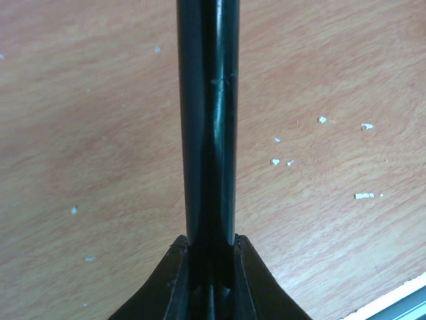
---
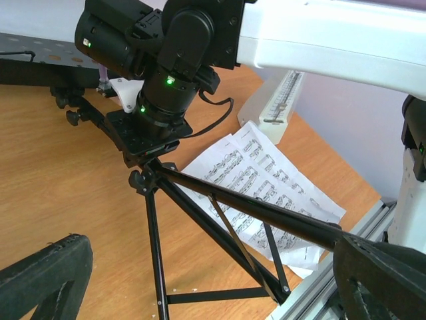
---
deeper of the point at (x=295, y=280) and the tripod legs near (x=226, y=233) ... the point at (x=295, y=280)
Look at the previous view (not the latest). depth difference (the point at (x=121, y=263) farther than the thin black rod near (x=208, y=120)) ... 94mm
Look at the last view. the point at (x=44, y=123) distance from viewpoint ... 489mm
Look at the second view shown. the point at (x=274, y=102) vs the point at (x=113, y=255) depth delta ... 183mm
